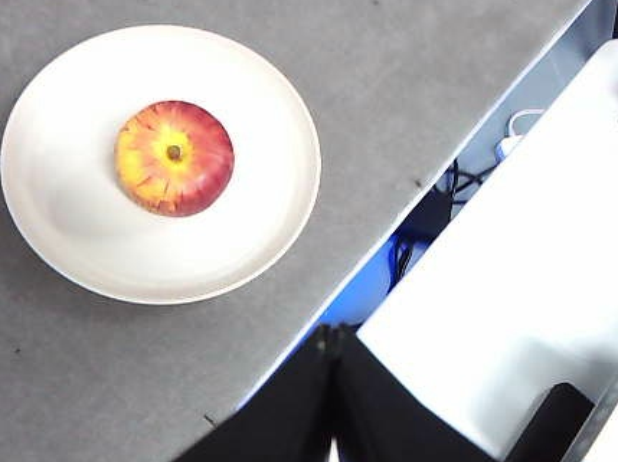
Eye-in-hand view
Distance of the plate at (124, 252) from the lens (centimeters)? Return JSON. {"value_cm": 41.4}
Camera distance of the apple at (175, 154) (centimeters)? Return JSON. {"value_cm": 38.9}
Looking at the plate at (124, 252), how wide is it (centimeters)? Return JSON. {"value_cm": 20.0}
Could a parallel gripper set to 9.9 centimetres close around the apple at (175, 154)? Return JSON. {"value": true}
